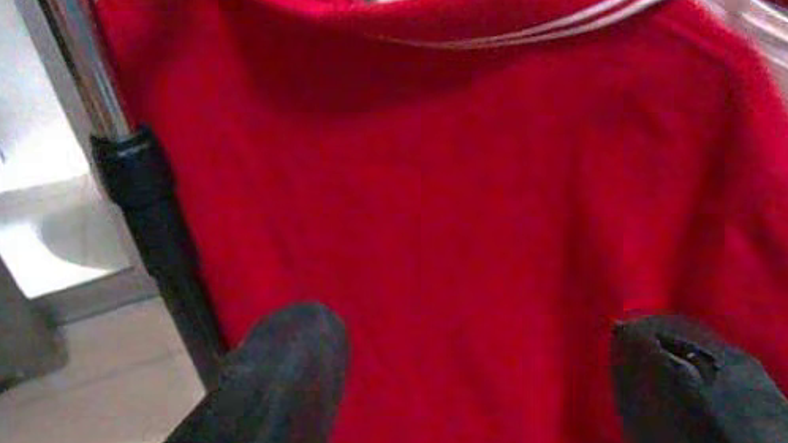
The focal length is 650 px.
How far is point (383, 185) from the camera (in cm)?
29.7
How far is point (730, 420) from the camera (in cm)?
6.9
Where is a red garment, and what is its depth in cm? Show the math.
Position in the image: (486, 198)
Edges: (215, 303), (778, 96)
Apparent size = √((778 - 215)² + (303 - 96)²) = 600 px
True size ≈ 25.5 cm
Depth = focal length × true size / apparent size = 650 × 25.5 / 600 = 27.6 cm
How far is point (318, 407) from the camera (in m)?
0.085
